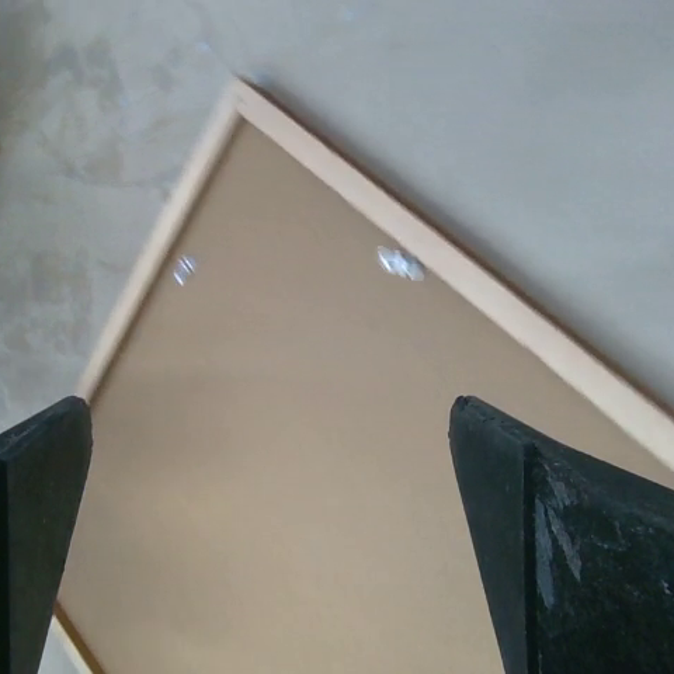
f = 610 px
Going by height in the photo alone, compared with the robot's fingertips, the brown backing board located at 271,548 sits lower.
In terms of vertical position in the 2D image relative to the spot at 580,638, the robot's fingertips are further up.
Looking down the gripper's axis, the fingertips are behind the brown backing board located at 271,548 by 5.8 cm.
